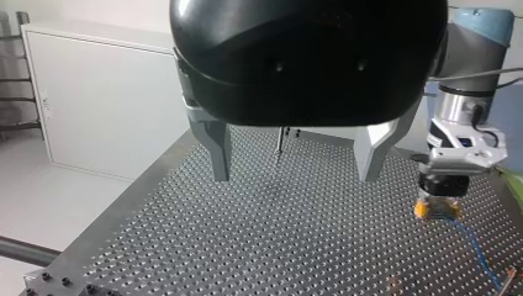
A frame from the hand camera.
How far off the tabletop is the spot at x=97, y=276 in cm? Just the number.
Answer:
0.0
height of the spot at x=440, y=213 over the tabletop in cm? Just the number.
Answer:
9.6
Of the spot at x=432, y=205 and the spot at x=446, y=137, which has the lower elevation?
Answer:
spot at x=432, y=205
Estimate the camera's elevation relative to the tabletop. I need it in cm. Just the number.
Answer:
44.2
